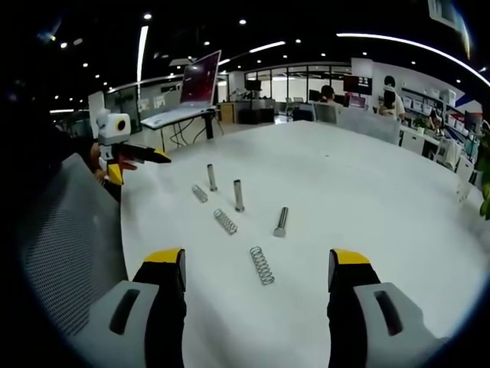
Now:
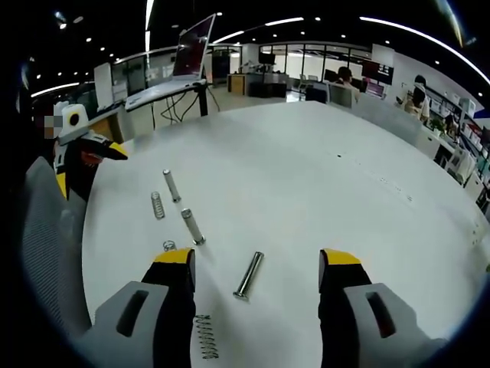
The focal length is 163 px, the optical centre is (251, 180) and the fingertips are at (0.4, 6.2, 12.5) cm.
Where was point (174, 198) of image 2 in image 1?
[212, 188]
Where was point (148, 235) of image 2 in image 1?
[196, 220]
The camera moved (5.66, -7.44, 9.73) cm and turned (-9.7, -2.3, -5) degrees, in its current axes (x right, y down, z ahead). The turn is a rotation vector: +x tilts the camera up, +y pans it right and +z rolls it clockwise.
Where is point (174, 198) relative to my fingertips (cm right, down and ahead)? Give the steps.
Same point in image 1: (212, 188)
Lens distortion: too large to triangulate
Estimated depth: about 24.0 cm
Right of the camera: about -12.5 cm
Down from the camera: about 2.8 cm
From the fingertips = (right, down, depth) - fingertips = (-12.5, 2.8, 24.0) - (0.4, 6.2, 12.5) = (-12.9, -3.4, 11.5) cm
If I closed now, would that point be between the fingertips? no
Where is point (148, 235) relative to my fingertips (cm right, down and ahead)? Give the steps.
Same point in image 1: (196, 220)
Lens distortion: too large to triangulate
Estimated depth: about 18.9 cm
Right of the camera: about -14.7 cm
Down from the camera: about 7.9 cm
From the fingertips = (right, down, depth) - fingertips = (-14.7, 7.9, 18.9) - (0.4, 6.2, 12.5) = (-15.1, 1.7, 6.4) cm
If I closed now, would that point be between the fingertips? no
